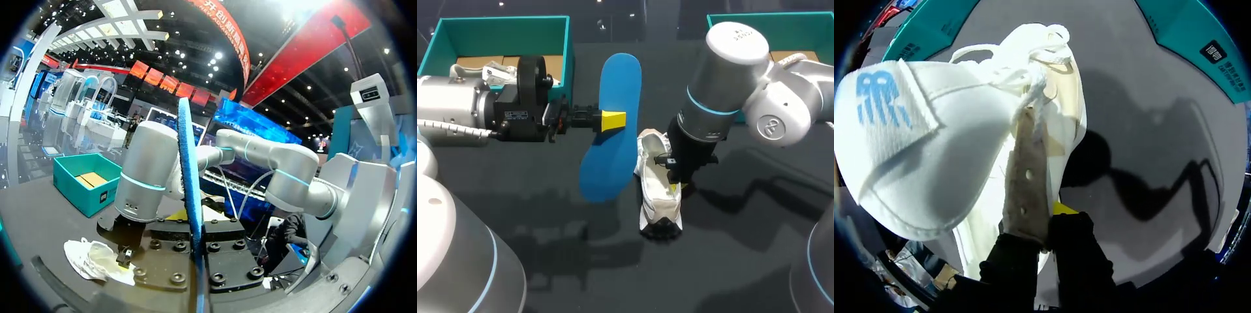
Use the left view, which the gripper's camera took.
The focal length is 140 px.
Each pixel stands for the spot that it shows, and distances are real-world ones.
Between the spot at (x=137, y=161) and the spot at (x=99, y=139), what's the distance? Reply in plain English.
From the spot at (x=137, y=161) to the spot at (x=99, y=139) it is 4.82 meters.

The spot at (x=264, y=223) or the spot at (x=137, y=55): which one is farther away from the camera? Reply in plain English.
As for the spot at (x=264, y=223) and the spot at (x=137, y=55), the farther away is the spot at (x=137, y=55).

Check the photo: how much farther is the spot at (x=99, y=139) than the spot at (x=137, y=161)? Reply in plain English.
The depth offset of the spot at (x=99, y=139) relative to the spot at (x=137, y=161) is 3.40 meters.

